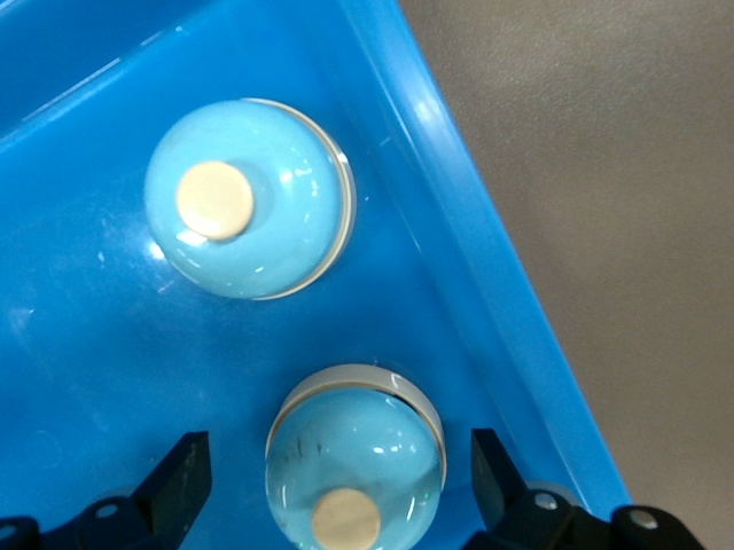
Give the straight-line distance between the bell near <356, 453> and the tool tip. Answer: From the fingertips, the distance to the bell near <356, 453> comes to 35 millimetres.
